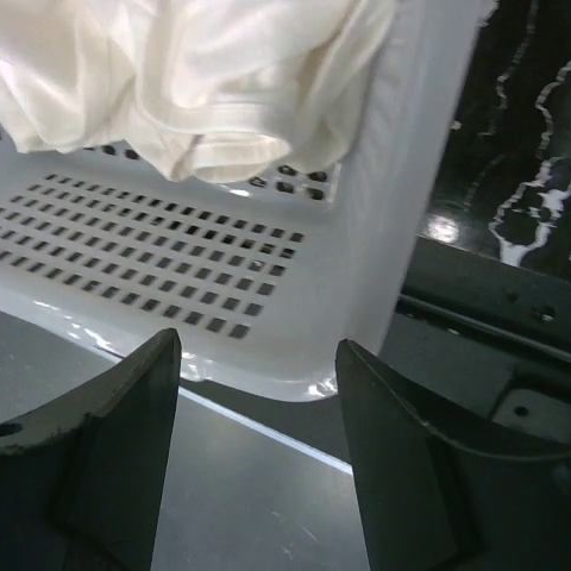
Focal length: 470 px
> how far the white basket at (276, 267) from gripper fingers
Options: 12.1 cm | 21.4 cm | 37.6 cm | 6.9 cm
6.9 cm
